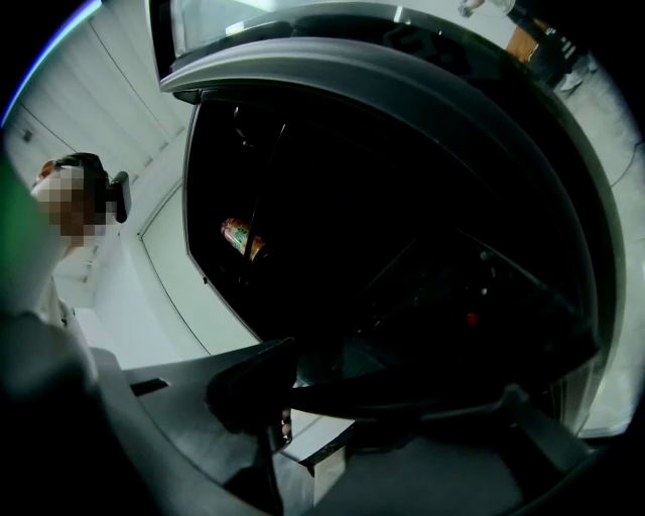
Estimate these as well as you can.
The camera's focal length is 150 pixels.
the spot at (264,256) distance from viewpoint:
31 centimetres.
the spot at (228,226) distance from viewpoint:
29 centimetres.
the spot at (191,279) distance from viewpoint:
92 centimetres.
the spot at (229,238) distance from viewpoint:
30 centimetres.
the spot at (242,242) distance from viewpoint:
29 centimetres.
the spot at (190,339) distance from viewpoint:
78 centimetres.
